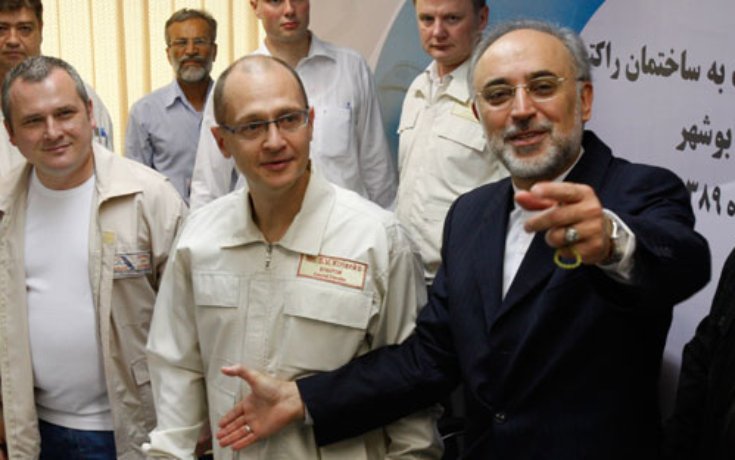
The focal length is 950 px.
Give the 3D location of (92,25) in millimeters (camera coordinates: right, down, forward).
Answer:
(-1475, -1091, 5107)

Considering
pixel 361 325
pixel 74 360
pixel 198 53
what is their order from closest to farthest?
pixel 361 325, pixel 74 360, pixel 198 53

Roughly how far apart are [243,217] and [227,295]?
0.16 metres

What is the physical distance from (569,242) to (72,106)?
1421 millimetres

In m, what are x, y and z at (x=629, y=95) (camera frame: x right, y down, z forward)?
(0.73, -0.37, 2.70)

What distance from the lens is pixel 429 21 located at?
314 centimetres

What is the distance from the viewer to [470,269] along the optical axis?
173cm

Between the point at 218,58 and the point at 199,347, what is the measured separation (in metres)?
3.74

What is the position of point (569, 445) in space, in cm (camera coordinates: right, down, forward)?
(34, 36, 161)

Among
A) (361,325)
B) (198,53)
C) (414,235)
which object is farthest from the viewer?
(198,53)

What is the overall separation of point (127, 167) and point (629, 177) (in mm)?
1304

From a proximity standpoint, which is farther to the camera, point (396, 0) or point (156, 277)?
point (396, 0)

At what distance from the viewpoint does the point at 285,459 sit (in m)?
1.83

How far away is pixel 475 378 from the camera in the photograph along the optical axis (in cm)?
169

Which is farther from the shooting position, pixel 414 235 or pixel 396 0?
pixel 396 0

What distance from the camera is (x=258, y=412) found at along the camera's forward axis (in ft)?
5.84

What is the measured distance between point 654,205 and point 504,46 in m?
0.38

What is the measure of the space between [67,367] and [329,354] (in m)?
0.82

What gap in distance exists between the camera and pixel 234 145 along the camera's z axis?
1.84 m

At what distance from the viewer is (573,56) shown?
5.59ft

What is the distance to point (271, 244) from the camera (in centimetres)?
186

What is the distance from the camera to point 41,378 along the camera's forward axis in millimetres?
2315
